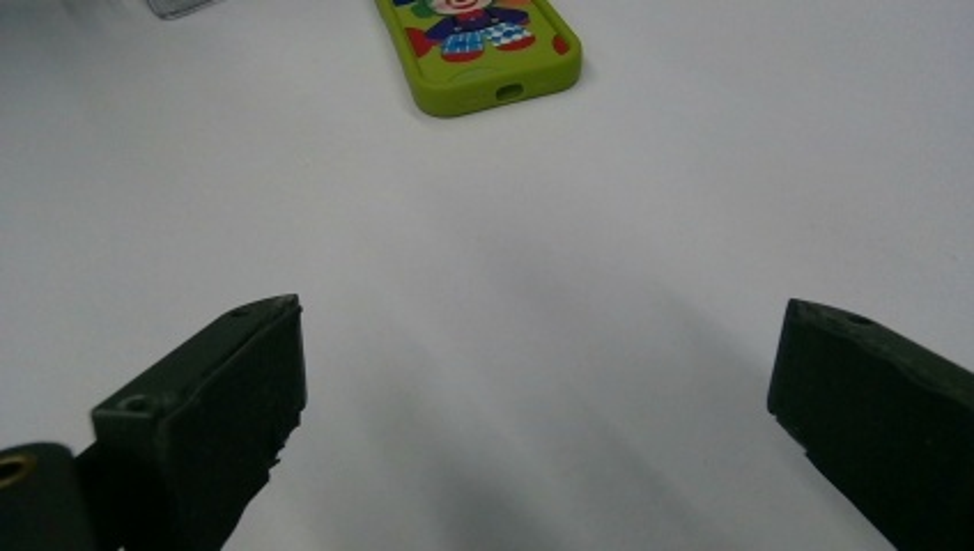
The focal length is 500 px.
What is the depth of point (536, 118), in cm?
20.5
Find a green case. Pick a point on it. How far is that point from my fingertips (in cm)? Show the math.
Where the fingertips would meet: at (526, 304), depth ≈ 11.2 cm
Green case: at (488, 51), depth ≈ 21.5 cm
Ahead = object depth − fingertip depth = 21.5 − 11.2 = 10.3 cm
Right of the fingertips ≈ -0.8 cm
Down from the fingertips ≈ -10.3 cm
Distance = √(ahead² + right² + down²) = √(10.3² + (-0.8)² + (-10.3)²) = 14.6 cm
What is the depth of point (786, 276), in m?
0.155
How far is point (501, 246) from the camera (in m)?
0.168
